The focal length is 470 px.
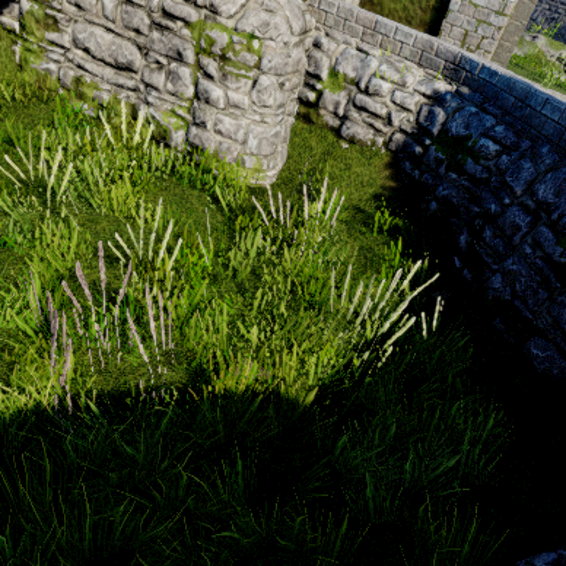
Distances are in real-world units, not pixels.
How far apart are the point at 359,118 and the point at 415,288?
3.13 metres

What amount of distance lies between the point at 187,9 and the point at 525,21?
9090 mm

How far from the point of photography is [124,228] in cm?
614

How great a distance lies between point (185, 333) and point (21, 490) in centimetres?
211

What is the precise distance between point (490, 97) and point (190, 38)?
4466mm

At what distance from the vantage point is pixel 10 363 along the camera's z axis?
4.12 meters

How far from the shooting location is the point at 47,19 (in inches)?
329

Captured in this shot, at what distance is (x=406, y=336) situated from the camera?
221 inches

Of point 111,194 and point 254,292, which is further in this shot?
point 111,194

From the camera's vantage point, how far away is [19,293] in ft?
14.4

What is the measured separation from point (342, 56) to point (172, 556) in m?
7.53

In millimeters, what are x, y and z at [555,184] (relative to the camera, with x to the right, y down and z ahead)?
(3119, -1096, 5265)

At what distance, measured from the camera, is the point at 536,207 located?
5.34 meters

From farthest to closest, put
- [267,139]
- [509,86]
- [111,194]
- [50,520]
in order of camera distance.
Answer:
[267,139]
[509,86]
[111,194]
[50,520]

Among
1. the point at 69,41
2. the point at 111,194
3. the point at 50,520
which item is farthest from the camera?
the point at 69,41

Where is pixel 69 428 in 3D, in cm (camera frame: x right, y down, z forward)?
(-160, 112, 356)

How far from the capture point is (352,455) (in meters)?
3.63

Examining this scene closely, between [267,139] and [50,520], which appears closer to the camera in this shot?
[50,520]

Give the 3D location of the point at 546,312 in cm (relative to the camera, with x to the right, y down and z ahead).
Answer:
(289, 34, 489)

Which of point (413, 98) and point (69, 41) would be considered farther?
point (69, 41)

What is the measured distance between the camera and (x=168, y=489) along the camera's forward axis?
3.11 meters

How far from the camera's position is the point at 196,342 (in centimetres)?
474

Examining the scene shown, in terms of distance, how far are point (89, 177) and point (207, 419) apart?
4.24 metres
